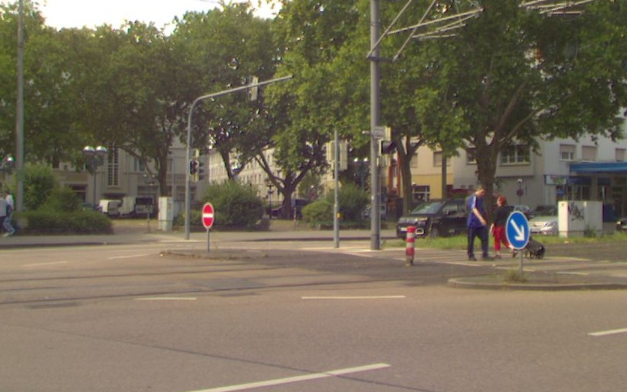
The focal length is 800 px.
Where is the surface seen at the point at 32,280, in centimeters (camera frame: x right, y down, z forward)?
(-480, 138, 1341)

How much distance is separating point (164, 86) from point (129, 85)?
4922 mm

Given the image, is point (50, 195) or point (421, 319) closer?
point (421, 319)

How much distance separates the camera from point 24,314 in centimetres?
959

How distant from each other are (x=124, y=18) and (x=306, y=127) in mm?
21071

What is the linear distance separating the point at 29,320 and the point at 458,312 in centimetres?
535

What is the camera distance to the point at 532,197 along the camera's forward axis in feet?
234

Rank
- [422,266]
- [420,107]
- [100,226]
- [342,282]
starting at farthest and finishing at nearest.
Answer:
[420,107]
[100,226]
[422,266]
[342,282]

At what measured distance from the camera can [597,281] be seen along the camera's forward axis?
1410 cm

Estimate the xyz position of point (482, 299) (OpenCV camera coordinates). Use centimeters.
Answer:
(243, 144, 1182)

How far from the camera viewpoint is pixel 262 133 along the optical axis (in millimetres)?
65733

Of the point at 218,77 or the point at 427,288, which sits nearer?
the point at 427,288

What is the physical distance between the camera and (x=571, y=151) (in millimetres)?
72839

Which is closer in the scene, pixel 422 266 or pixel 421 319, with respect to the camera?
pixel 421 319

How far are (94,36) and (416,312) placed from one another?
61.1 meters

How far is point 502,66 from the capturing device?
4539 cm

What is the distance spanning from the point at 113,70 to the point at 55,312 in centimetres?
5700

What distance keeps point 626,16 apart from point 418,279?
40.1 metres

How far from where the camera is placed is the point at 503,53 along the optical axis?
45936 millimetres

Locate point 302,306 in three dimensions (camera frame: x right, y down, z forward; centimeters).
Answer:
(-16, 142, 1085)

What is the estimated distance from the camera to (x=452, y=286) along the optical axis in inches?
512

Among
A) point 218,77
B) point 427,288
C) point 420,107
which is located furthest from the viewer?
point 218,77

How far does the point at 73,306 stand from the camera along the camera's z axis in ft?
34.2
